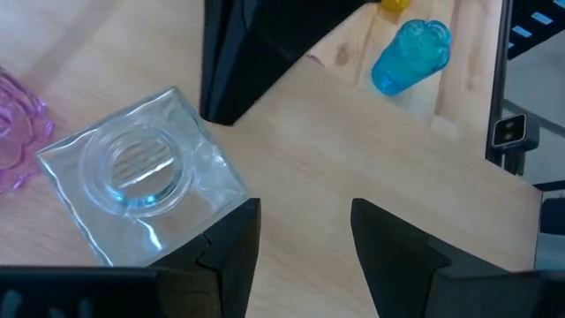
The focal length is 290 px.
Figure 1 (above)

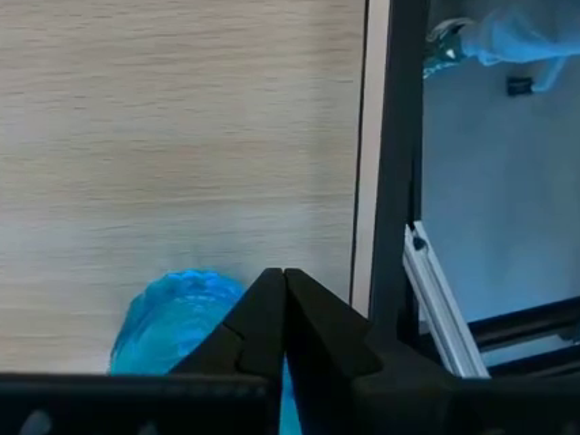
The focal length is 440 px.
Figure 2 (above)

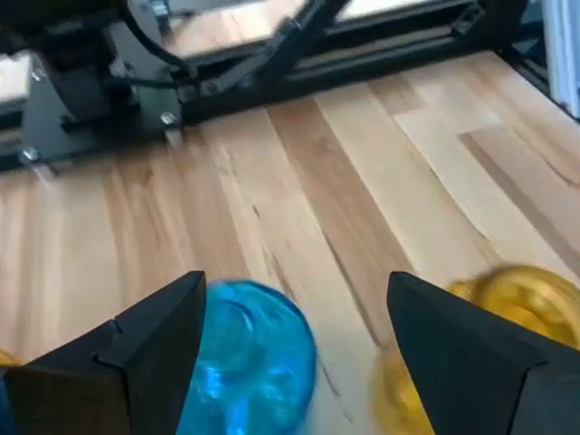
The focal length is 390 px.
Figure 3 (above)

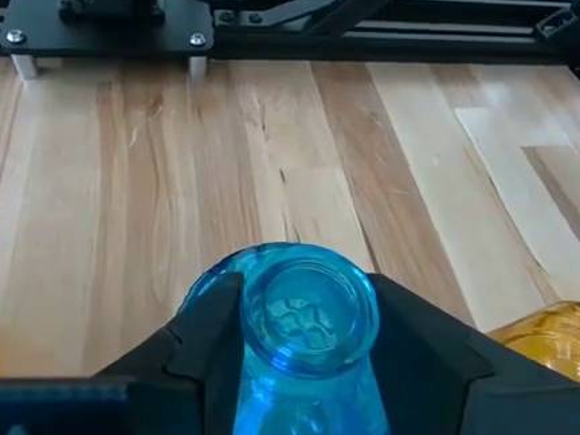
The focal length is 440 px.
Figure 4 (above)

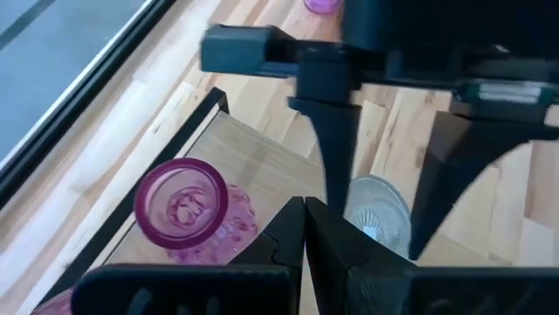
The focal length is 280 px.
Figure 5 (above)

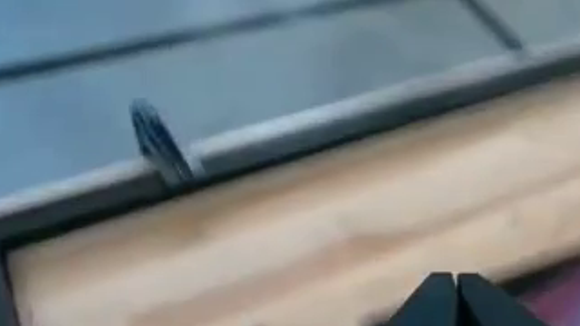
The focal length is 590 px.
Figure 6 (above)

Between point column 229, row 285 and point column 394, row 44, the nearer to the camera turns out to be point column 229, row 285.
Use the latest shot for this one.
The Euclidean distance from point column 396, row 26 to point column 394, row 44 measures 102 millimetres.
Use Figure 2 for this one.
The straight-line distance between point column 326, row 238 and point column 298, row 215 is 16 millimetres.
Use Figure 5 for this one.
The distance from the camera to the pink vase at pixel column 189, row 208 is 115 millimetres.
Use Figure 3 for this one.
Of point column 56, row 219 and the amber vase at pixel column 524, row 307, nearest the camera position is the amber vase at pixel column 524, row 307.
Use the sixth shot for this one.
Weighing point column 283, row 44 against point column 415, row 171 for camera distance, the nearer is point column 415, row 171.
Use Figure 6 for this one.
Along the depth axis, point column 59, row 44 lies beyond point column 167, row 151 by 1517 millimetres.
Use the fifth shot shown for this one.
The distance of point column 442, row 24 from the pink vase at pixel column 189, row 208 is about 112 millimetres.
